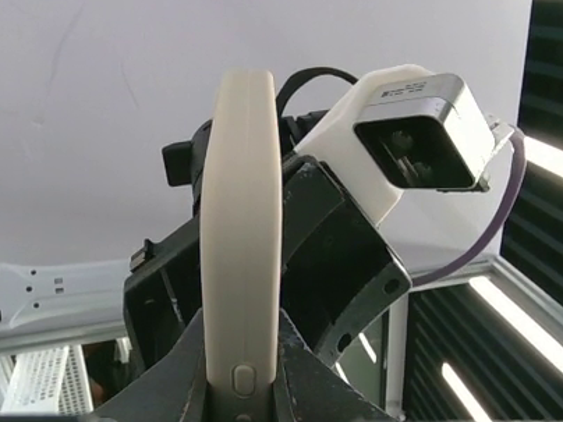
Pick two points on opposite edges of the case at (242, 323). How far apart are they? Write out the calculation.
Physical size ~ 1.3 cm
Opposite edges: (204, 323), (278, 323)
Apparent size = 278 - 204 = 74 px
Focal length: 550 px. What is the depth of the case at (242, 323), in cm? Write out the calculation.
Distance = focal length * physical size / apparent size = 550 * 1.3 / 74 = 9.7 cm
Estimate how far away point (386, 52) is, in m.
0.819
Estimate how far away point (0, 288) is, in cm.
55.3
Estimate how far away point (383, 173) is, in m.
0.244
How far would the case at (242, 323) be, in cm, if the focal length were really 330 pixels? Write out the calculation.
Distance = focal length * physical size / apparent size = 330 * 1.3 / 74 = 5.8 cm
